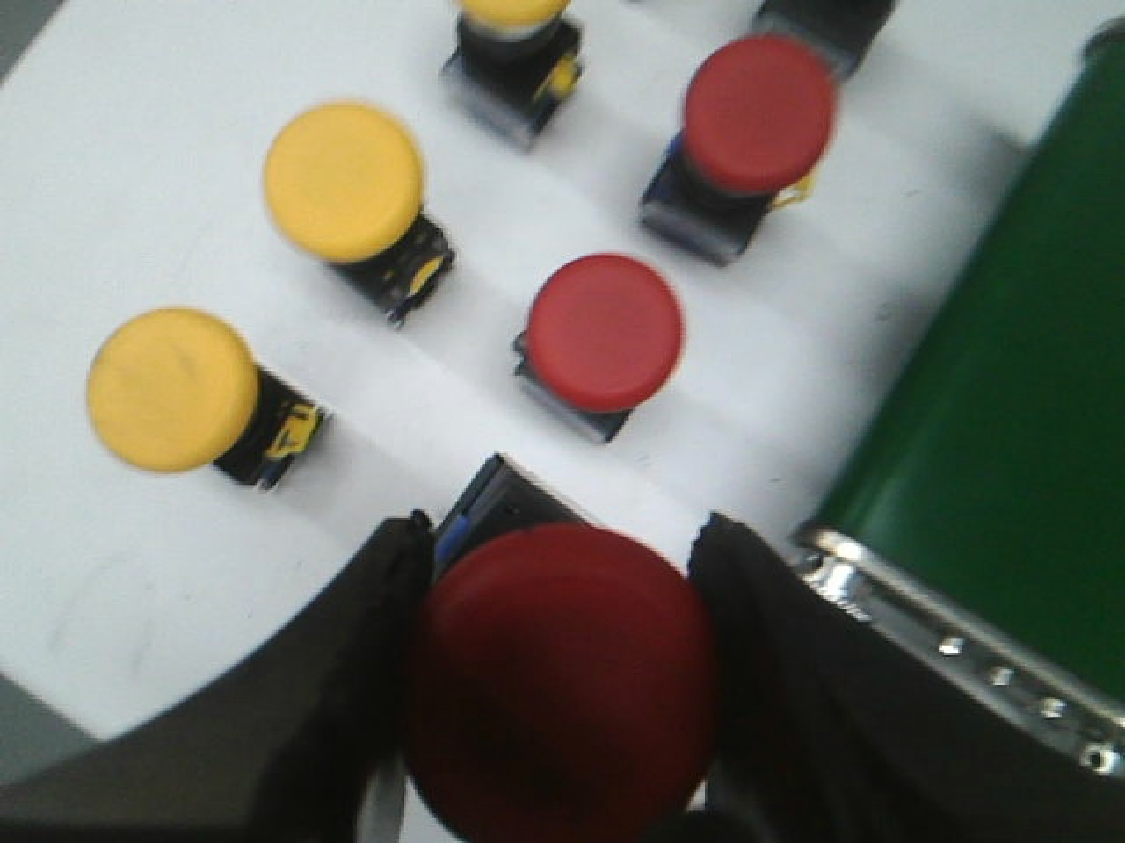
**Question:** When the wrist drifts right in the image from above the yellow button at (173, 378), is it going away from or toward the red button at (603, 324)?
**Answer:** Toward.

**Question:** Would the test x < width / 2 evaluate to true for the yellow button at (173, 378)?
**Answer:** Yes.

